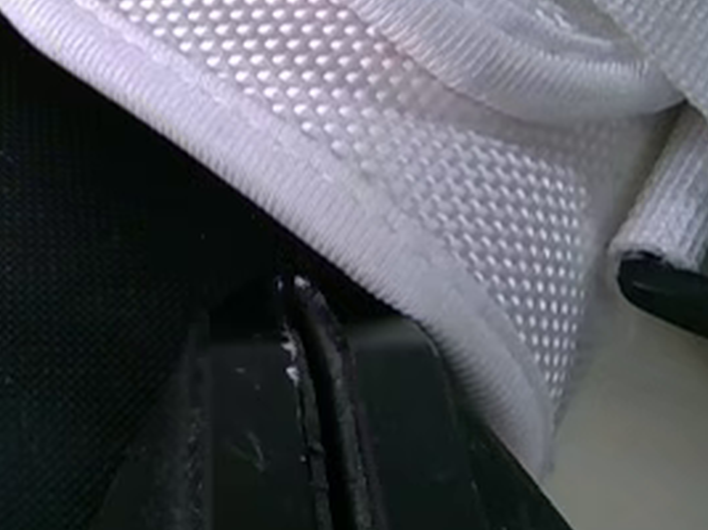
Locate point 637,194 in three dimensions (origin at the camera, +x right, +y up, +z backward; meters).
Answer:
(0.026, 0.007, -0.102)

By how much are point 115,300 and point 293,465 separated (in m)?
0.037

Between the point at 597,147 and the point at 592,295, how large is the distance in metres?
0.013

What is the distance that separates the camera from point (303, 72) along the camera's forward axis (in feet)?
0.287

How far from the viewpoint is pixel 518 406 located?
89mm

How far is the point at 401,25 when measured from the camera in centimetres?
8.9

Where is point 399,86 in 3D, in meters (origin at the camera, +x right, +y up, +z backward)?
(0.004, 0.015, -0.090)

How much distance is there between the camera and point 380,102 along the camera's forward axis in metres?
0.089

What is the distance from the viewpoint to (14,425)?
0.288 ft

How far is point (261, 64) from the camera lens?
0.285ft

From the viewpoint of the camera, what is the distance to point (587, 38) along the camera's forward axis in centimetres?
9.3

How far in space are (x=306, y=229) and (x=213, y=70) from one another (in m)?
0.015

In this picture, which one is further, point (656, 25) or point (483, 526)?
point (656, 25)

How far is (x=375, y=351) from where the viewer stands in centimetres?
7.3

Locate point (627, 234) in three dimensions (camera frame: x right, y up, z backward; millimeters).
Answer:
(25, 3, -101)

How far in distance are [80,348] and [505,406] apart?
1.47 inches

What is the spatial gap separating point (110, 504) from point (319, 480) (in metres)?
0.014

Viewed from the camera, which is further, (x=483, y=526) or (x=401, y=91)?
(x=401, y=91)

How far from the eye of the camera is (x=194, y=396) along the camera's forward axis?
69 mm

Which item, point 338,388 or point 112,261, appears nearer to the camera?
point 338,388
